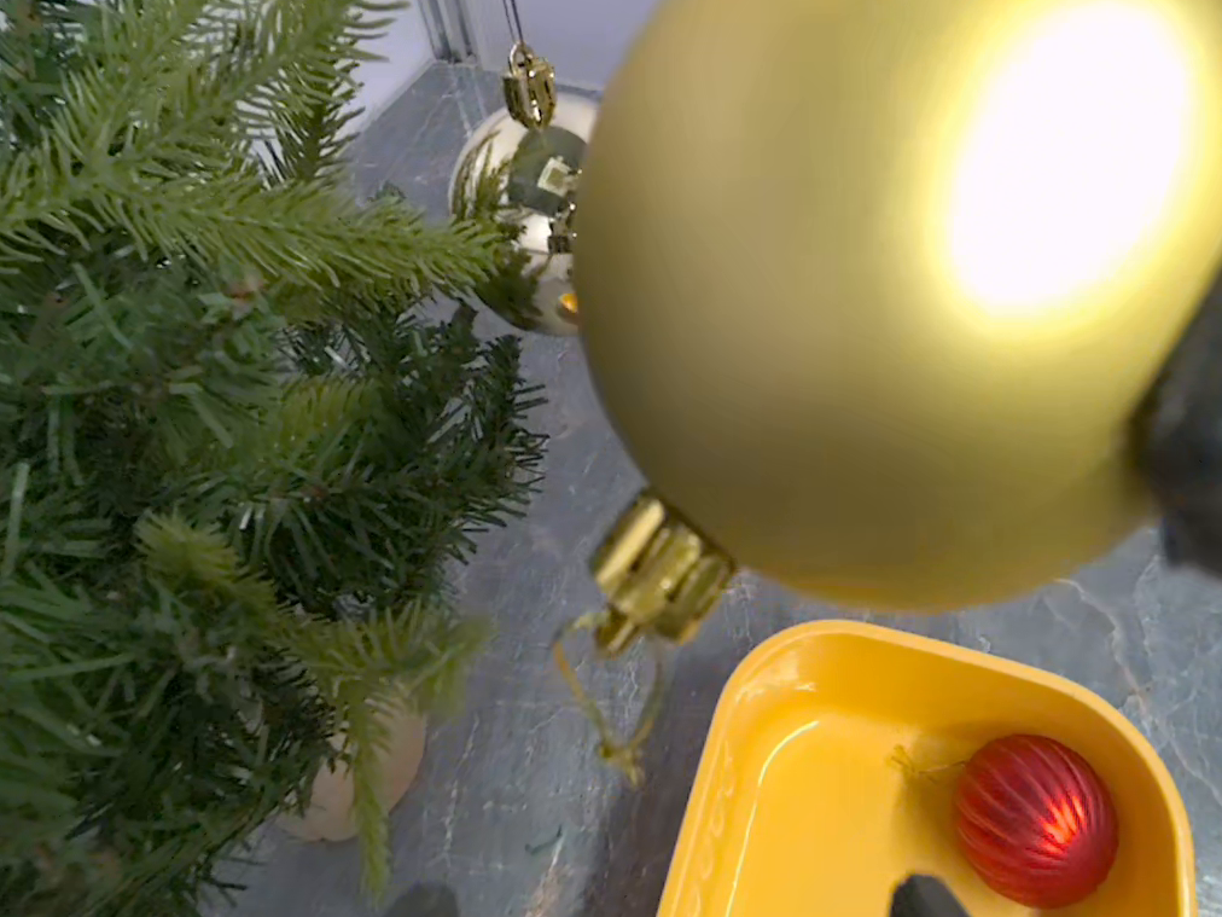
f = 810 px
Q1. If you read the image row by row starting at the bottom edge, which of the red ornament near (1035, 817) or the shiny gold bauble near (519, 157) comes up first?
A1. the red ornament

Q2. If you scatter-plot the objects' pixel coordinates on matplotlib's default y-up axes without inverting them, which of the shiny gold bauble or the red ornament is plotted higher?
A2. the red ornament

Q3. Would the horizontal pixel coordinate of the centre be smaller than that of the red ornament?
A3. yes

Q4. For the red ornament to come early in a sideways sweep across the picture, which side should the sweep start on, left or right?
A4. right

